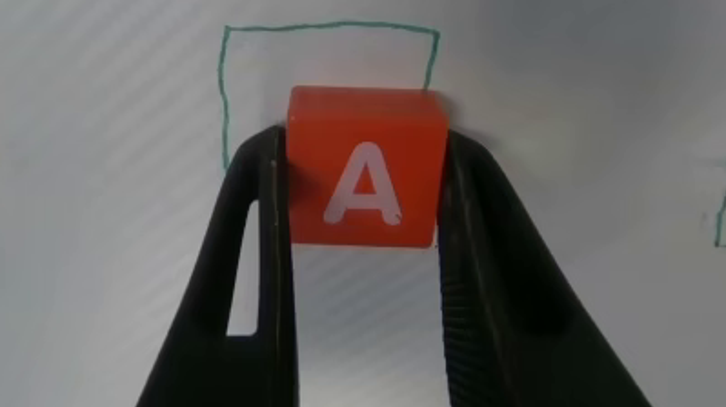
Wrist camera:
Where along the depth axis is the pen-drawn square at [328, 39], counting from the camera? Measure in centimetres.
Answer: About 11.3 centimetres from the camera.
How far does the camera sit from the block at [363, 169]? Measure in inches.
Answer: 4.4 inches.
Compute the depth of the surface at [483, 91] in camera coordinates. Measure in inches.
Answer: I'd estimate 4.7 inches.
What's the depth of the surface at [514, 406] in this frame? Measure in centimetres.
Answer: I'd estimate 7.1 centimetres.
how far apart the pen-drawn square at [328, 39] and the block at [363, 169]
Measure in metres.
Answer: Looks like 0.026 metres.
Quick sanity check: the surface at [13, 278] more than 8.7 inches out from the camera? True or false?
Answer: False
